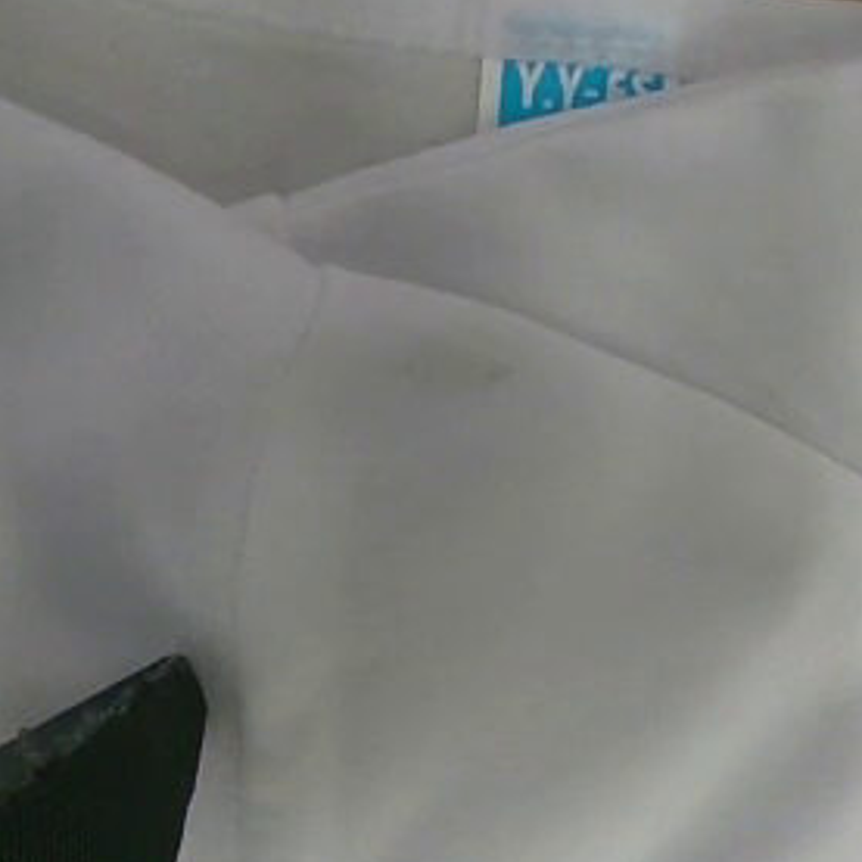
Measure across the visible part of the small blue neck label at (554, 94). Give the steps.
True span ≈ 2.1 cm
Opposite edges: (480, 94), (645, 94)
Span in the image = 645 - 480 = 165 px
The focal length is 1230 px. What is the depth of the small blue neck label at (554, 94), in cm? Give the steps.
Distance = focal length × true span / span in the image = 1230 × 2.1 / 165 = 15.7 cm
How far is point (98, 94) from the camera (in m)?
0.134
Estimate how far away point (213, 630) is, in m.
0.145
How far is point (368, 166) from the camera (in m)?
0.145
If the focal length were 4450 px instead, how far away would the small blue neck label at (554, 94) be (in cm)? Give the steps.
Distance = focal length × true span / span in the image = 4450 × 2.1 / 165 = 56.6 cm
